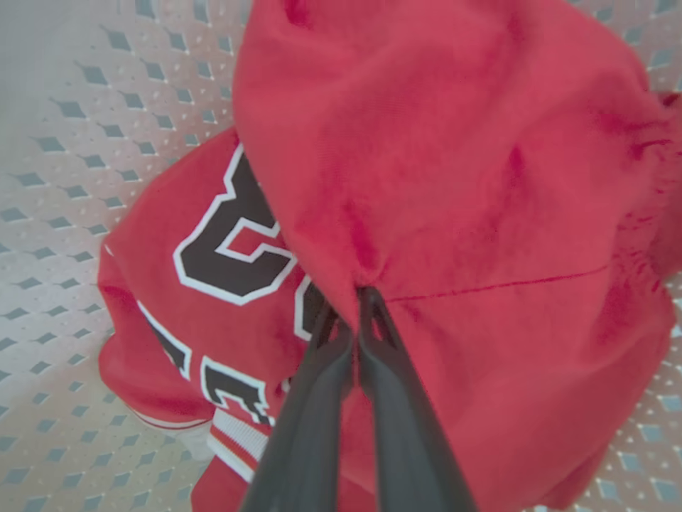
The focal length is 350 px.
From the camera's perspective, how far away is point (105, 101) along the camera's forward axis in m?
0.142

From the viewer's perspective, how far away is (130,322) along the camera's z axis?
18.1cm

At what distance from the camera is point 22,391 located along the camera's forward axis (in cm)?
15.9

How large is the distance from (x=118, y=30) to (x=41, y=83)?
0.033 metres

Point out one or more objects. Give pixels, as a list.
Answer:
- jersey [220,242]
- plain red garment [462,178]

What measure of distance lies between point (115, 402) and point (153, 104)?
15.9cm

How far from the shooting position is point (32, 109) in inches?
4.83

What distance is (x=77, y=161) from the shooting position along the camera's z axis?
14.8 cm

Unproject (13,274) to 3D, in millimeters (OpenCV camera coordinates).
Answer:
(-139, 8, 148)

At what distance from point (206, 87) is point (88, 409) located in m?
0.176

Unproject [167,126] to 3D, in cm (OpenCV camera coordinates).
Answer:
(-8.3, -6.2, 17.1)

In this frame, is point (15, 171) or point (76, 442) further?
point (76, 442)

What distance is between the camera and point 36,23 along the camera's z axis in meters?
0.109

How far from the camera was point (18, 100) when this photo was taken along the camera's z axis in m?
0.118

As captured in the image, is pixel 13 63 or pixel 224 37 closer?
pixel 13 63

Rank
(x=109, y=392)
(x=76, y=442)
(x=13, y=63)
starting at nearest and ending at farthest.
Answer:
(x=13, y=63) < (x=76, y=442) < (x=109, y=392)

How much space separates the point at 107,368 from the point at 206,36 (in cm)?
17.0

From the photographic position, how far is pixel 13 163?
0.417 ft
